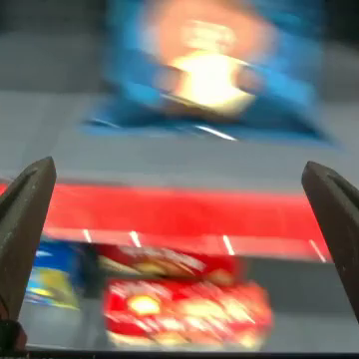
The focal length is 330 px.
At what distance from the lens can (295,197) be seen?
0.814ft

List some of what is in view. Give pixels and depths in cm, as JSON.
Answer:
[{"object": "blue shrimp-snack bag", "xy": [209, 65], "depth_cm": 25.2}]

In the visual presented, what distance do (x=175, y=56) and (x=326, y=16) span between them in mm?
314

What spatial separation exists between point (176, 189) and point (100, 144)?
0.080m

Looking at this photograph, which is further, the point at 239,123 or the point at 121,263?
the point at 121,263

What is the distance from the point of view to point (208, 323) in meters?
0.496

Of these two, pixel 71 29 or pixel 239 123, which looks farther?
pixel 71 29

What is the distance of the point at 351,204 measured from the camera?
0.337ft

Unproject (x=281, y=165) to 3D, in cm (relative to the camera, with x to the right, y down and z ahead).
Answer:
(8.2, -1.2, 26.9)

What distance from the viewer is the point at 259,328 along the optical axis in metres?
0.512

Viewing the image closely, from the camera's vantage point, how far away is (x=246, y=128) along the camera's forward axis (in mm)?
298

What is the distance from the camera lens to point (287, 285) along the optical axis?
62.4 centimetres

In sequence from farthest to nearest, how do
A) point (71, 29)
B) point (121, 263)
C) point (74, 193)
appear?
point (121, 263)
point (71, 29)
point (74, 193)

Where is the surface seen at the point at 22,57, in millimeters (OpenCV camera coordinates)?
(-188, -147, 387)

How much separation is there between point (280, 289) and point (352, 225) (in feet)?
1.873

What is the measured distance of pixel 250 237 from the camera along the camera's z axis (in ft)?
0.847

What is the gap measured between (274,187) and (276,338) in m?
0.417

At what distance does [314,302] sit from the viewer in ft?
1.987
